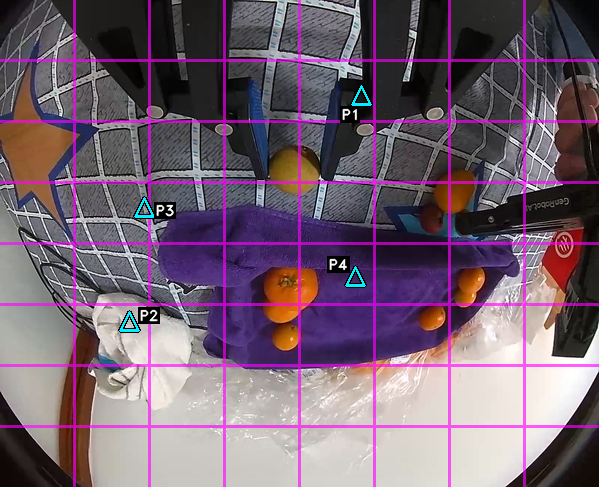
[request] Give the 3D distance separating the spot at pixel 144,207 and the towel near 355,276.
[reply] 0.19 m
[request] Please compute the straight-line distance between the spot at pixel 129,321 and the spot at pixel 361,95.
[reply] 0.25 m
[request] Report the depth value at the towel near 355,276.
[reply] 0.21 m
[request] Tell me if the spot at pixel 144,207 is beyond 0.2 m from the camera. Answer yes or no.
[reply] no
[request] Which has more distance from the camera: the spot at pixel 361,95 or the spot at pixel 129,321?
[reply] the spot at pixel 129,321
